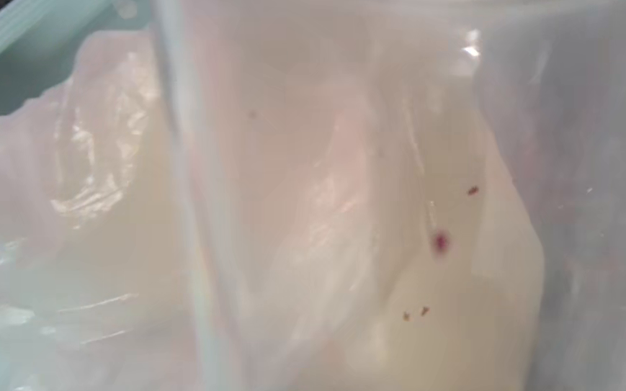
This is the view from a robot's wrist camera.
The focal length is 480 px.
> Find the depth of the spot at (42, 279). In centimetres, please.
15.0 centimetres or so.
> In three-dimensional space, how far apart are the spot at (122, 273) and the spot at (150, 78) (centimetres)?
Close to 4.9 centimetres.
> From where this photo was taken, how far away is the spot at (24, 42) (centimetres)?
Close to 56.8 centimetres.
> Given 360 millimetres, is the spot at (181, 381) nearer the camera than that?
Yes
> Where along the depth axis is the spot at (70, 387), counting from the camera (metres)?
The depth is 0.165 metres.
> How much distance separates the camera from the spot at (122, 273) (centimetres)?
Close to 14.9 centimetres.
